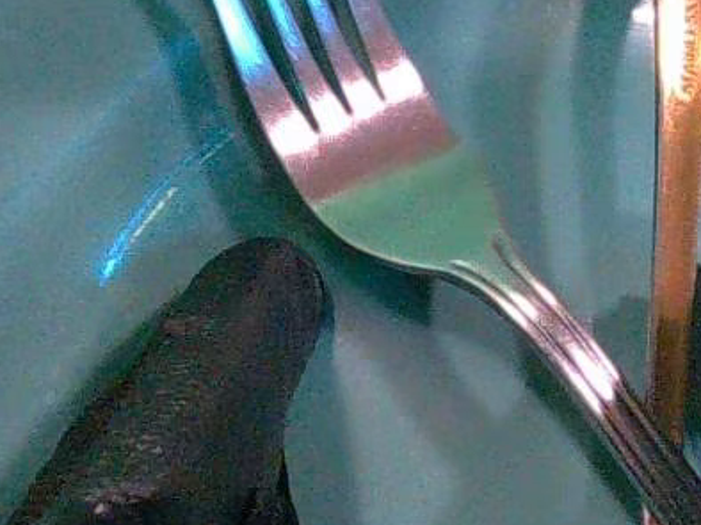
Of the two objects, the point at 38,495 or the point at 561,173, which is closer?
the point at 38,495

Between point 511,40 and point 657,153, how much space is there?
0.095 ft

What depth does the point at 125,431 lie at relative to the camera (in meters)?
0.067

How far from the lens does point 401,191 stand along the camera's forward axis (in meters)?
0.099

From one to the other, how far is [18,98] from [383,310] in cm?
5.6

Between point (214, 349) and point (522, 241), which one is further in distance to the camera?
point (522, 241)

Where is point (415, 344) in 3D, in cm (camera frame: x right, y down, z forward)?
(0.9, 1.1, 10.2)

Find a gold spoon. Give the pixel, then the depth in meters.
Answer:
(687, 4), 0.090 meters

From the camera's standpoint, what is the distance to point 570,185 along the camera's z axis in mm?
102

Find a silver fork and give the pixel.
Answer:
(344, 132)

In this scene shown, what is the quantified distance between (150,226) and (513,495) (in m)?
0.061

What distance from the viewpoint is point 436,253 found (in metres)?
0.096

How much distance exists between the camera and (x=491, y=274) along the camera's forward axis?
0.305 ft

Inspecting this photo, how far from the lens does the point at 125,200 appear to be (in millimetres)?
103

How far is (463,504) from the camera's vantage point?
96 mm

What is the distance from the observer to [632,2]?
10.0cm

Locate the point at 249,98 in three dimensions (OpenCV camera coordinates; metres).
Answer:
(-0.014, -0.023, 0.103)

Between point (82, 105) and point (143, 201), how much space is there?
0.015 meters

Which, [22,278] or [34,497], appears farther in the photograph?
[22,278]
